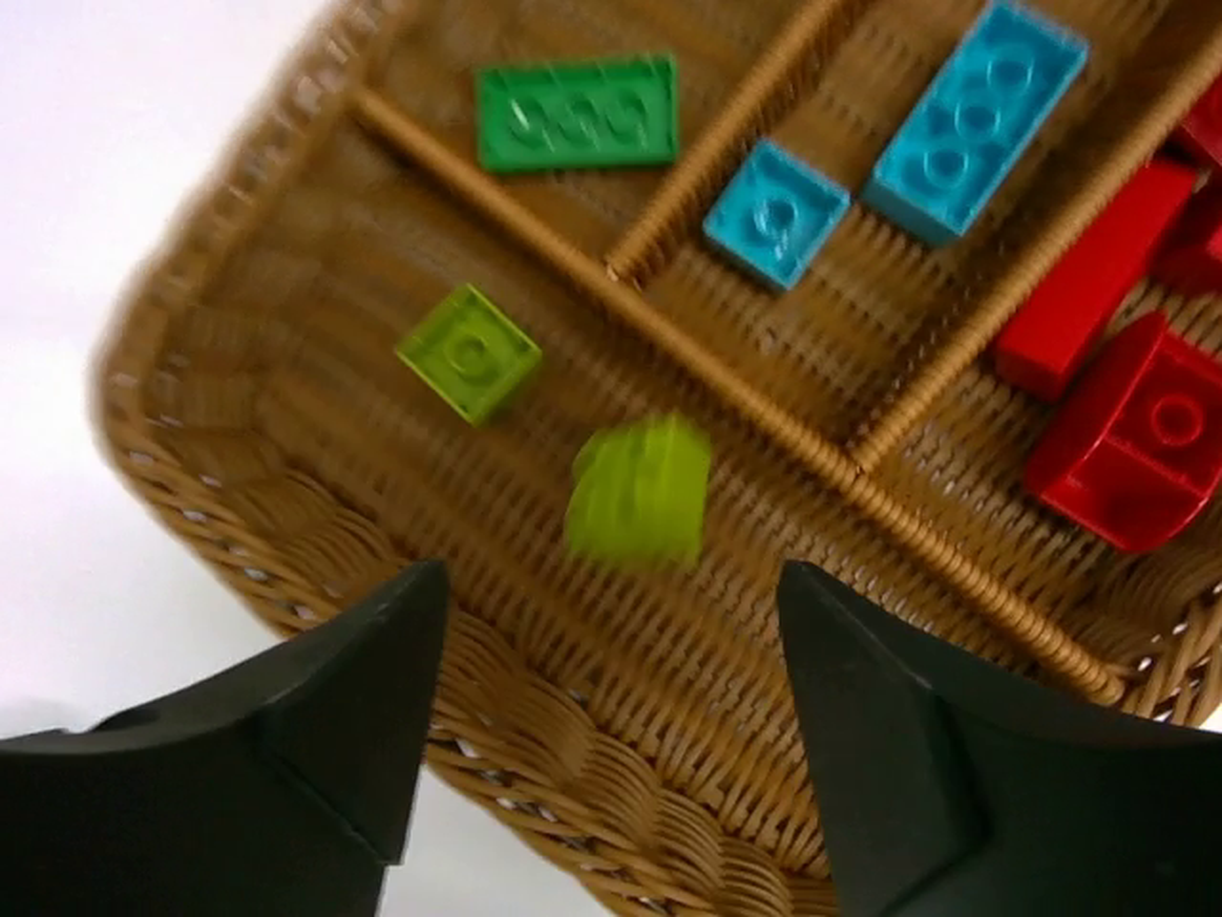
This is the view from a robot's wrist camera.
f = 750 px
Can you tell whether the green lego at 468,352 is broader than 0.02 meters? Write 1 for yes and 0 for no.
1
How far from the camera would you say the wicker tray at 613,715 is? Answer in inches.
10.0 inches
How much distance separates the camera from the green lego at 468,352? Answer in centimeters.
24.0 centimeters
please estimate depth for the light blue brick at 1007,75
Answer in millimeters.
221 millimeters
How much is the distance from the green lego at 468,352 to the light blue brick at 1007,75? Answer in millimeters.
183 millimeters
